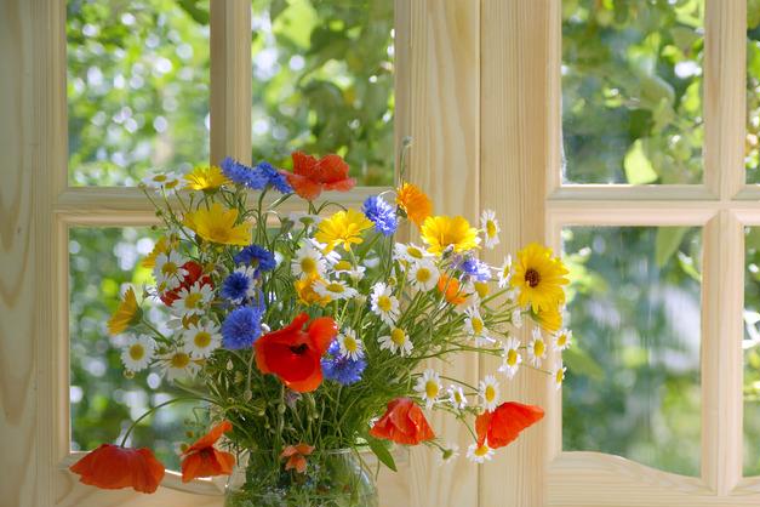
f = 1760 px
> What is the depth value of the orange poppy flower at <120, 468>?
1.49 m.
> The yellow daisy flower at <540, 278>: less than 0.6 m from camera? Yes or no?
No.
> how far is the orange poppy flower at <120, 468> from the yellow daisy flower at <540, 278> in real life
0.39 m.
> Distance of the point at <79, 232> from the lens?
1.74 m.
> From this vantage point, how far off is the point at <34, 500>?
1.71 m.
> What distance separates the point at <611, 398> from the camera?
1.75 m.
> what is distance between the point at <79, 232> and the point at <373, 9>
0.37 m.
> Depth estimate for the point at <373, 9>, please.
1.75 m.
